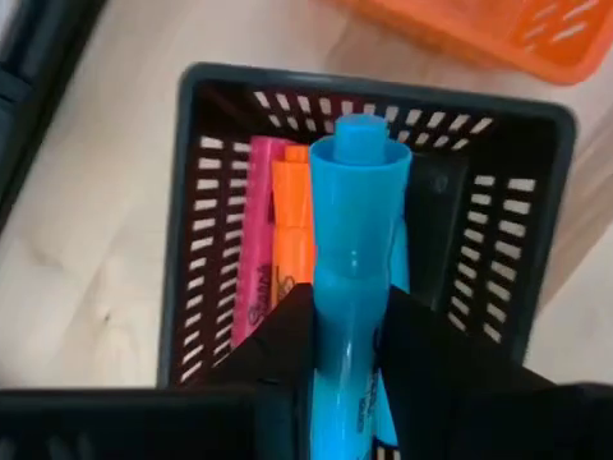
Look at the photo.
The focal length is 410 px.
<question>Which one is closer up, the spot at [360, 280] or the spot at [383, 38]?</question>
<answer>the spot at [360, 280]</answer>
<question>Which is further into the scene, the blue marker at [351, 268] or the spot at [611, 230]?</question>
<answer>the spot at [611, 230]</answer>
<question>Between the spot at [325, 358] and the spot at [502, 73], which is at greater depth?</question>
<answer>the spot at [502, 73]</answer>
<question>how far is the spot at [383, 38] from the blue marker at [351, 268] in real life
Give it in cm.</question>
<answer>around 11.9 cm</answer>
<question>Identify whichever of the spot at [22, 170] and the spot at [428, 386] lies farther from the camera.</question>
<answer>the spot at [22, 170]</answer>
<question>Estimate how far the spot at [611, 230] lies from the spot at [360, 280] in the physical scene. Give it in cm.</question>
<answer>around 13.6 cm</answer>
